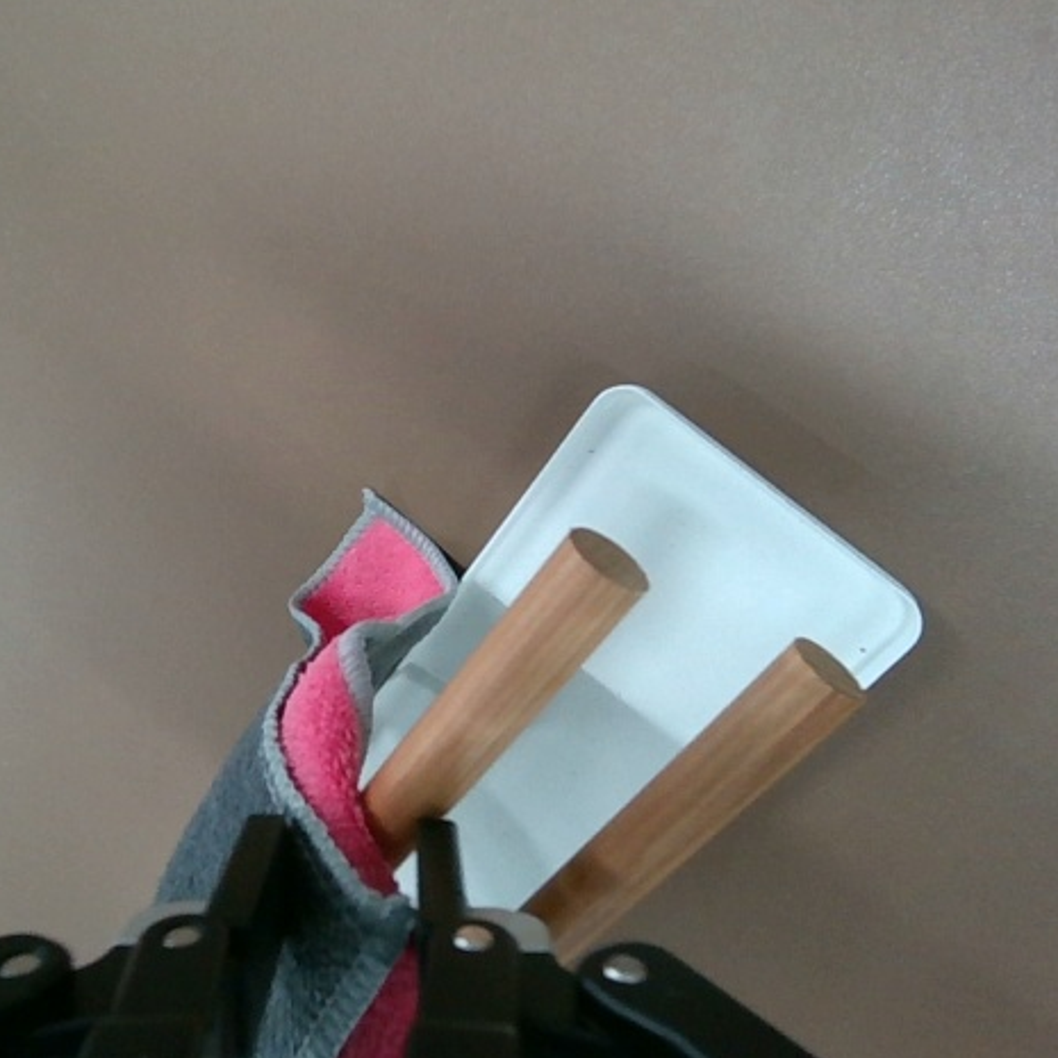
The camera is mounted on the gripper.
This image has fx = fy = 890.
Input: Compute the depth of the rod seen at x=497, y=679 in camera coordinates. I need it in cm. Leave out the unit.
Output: 14.7
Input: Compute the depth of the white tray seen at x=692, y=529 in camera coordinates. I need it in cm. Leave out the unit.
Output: 24.8
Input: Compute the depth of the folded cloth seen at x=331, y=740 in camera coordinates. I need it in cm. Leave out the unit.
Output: 16.6
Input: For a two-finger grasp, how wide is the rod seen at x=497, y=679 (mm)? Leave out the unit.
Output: 15
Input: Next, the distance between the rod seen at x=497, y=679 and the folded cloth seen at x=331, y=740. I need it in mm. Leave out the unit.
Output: 38
